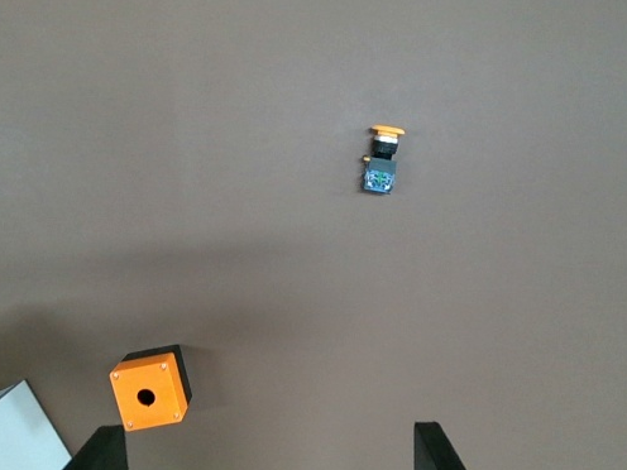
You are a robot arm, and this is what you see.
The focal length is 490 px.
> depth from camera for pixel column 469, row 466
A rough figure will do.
668mm
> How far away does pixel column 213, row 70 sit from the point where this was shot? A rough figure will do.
583mm
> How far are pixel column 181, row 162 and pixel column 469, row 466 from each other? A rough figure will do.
563mm
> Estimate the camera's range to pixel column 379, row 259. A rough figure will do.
622mm
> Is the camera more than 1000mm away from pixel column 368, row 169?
nope
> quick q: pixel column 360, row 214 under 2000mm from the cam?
yep
